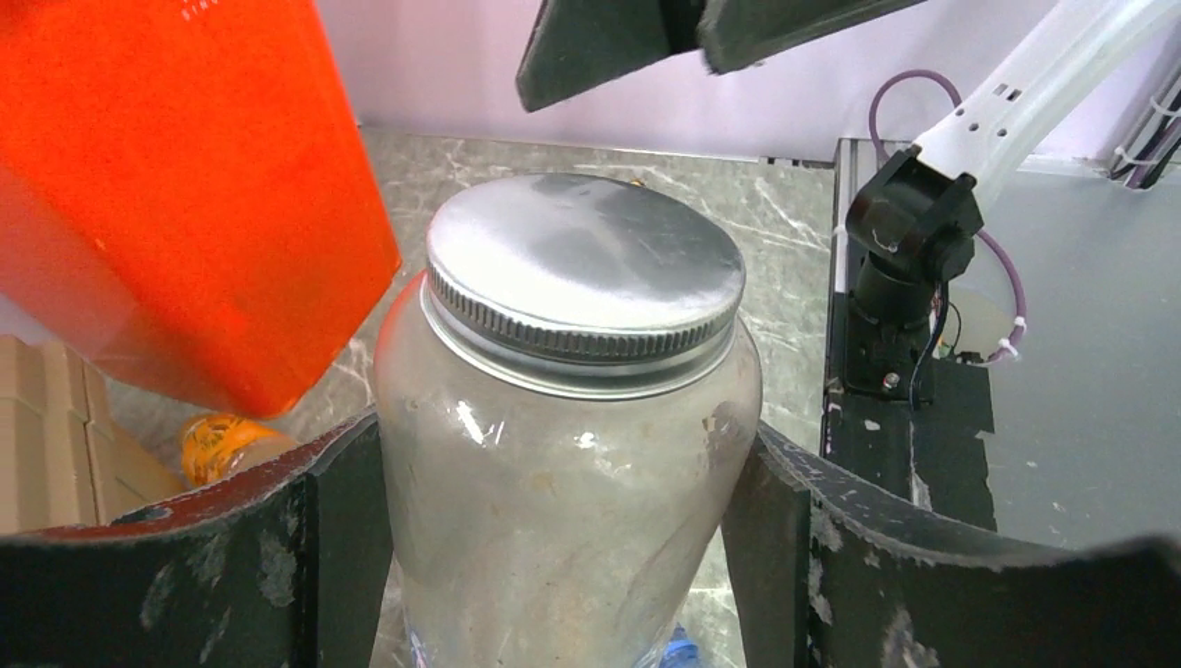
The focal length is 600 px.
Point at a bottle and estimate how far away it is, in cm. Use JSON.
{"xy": [567, 376], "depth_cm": 8.3}
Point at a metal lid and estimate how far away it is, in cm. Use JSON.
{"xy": [588, 277], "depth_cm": 8.8}
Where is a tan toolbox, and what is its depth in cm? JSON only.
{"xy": [80, 473], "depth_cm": 29.2}
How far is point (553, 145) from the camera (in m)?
0.791
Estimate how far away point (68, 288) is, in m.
0.441
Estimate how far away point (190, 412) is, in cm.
55.1
